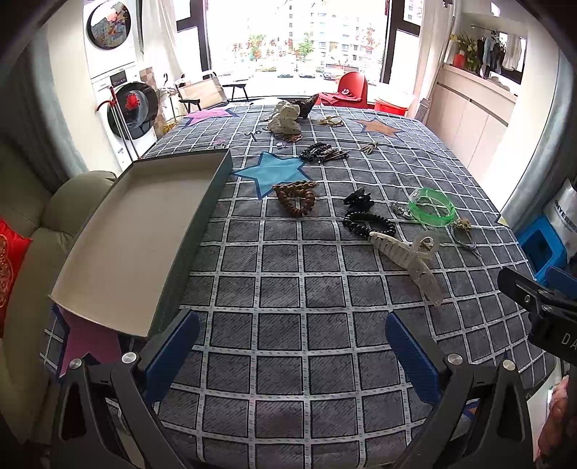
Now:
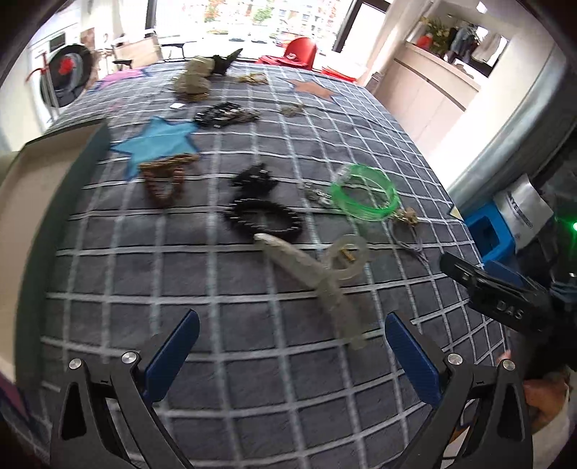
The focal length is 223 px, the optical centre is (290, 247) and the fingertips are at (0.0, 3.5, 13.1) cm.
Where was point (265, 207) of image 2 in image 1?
[369, 218]
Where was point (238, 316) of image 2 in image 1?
[360, 284]
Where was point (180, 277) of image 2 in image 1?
[318, 260]
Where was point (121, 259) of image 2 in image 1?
[269, 249]
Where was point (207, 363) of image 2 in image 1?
[342, 314]
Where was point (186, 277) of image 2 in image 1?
[323, 260]
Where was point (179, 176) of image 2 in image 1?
[311, 195]
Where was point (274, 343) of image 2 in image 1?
[385, 302]
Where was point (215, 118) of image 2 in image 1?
[316, 155]
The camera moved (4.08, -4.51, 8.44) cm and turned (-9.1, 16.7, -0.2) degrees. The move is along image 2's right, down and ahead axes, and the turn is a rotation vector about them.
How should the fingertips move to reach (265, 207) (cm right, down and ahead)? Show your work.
In image 1: (369, 218)
Lens distortion: too large to triangulate
Depth by eye ≈ 19.2 cm
Right of the camera = (x - centre x) × depth / focal length = (265 - 290) × 19.2 / 223 = -2.2 cm
Down from the camera = (y - centre y) × depth / focal length = (207 - 247) × 19.2 / 223 = -3.4 cm
From the fingertips = (right, down, depth) - fingertips = (-2.2, -3.4, 19.2) - (0.0, 3.5, 13.1) = (-2.2, -6.9, 6.1) cm
If I closed now, would that point be between the fingertips? no
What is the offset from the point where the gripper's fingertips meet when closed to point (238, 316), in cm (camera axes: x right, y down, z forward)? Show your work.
In image 1: (360, 284)
Lens distortion: small
Corrected for the turn = (360, 284) rotated by (9.1, -16.7, 0.2) degrees = (292, 247)
Shift in y = 247 - 316 = -69 px
Pixels from centre = 247 - 247 = 0 px
Depth = (focal length × move down - pixels from centre × move ahead) / shift = (223 × (-4.51) - 0 × 8.44) / (-69) = (-1005.73 - 0) / (-69) = -1005.73 / (-69) = 14.6 cm
Right of the camera ≈ -3.6 cm
Down from the camera ≈ 4.8 cm
From the fingertips = (right, down, depth) - fingertips = (-3.6, 4.8, 14.6) - (0.0, 3.5, 13.1) = (-3.6, 1.3, 1.5) cm
If I closed now, would that point be between the fingertips? maybe
